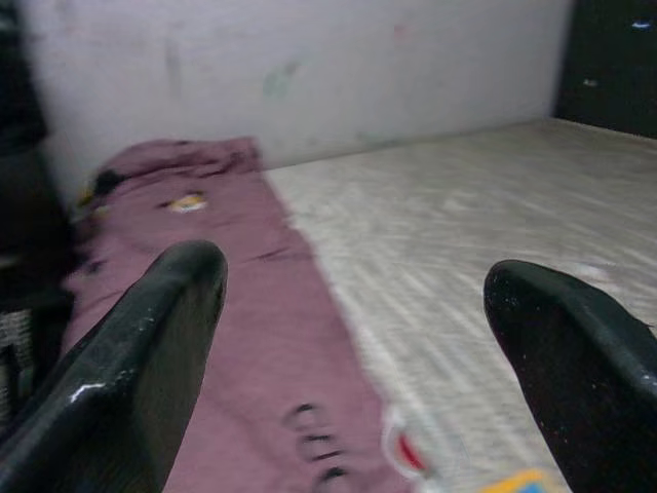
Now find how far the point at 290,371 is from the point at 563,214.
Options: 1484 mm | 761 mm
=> 761 mm
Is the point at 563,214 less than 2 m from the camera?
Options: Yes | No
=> Yes
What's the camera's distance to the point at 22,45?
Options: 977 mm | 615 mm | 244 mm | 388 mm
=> 977 mm
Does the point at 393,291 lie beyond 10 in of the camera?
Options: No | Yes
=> Yes
